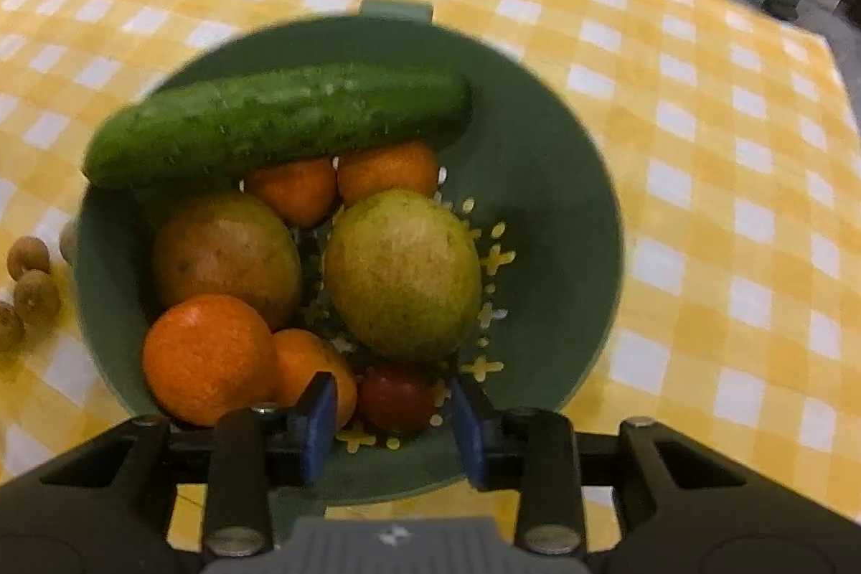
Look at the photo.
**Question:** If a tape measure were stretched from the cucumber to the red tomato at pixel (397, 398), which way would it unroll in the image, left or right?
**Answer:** right

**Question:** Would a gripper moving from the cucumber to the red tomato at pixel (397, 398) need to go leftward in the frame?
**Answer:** no

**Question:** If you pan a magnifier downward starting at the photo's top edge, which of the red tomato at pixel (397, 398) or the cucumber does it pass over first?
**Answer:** the cucumber

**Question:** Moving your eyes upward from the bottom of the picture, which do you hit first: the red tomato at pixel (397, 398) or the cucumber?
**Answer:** the red tomato

